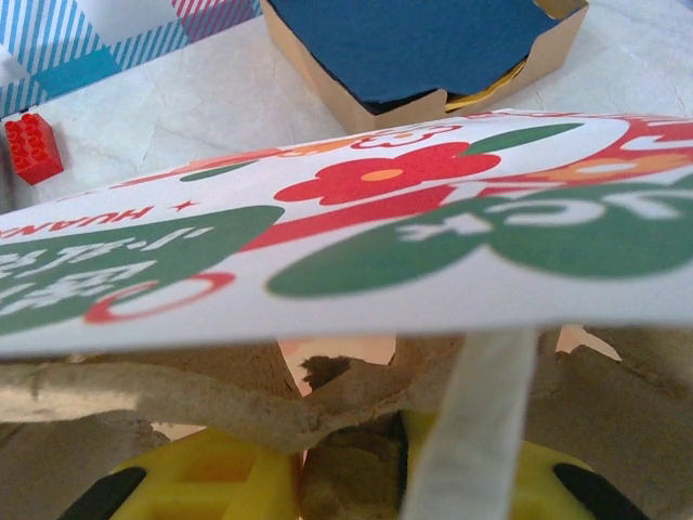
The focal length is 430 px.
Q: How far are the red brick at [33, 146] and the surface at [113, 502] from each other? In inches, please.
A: 16.8
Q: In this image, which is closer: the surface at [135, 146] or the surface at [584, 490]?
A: surface at [584, 490]
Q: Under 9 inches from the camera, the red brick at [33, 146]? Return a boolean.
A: false
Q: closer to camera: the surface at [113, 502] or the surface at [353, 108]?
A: surface at [113, 502]
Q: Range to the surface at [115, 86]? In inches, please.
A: 16.9
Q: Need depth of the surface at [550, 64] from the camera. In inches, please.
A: 14.7
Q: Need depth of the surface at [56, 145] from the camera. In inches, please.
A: 15.9
